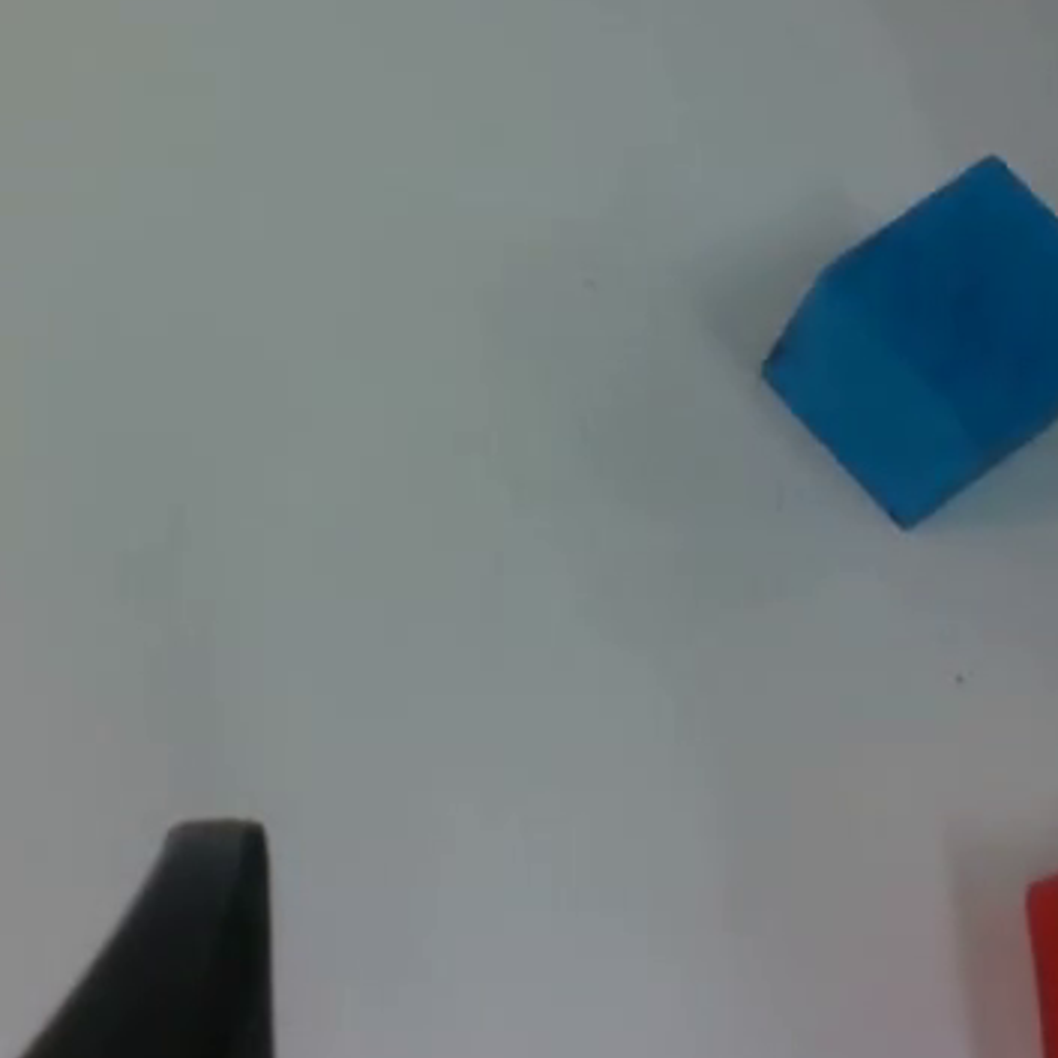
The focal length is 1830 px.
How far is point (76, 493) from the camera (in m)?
0.41
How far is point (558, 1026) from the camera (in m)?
0.36
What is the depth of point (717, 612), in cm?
40.1
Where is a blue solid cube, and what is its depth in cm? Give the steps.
Pixel: (948, 340)
Endpoints: (862, 244), (1036, 430)
Apparent span = √((1036 − 862)² + (430 − 244)²) = 255 px
Real span ≈ 5.1 cm
Distance from the camera = focal length × real span / apparent span = 1830 × 5.1 / 255 = 36.6 cm
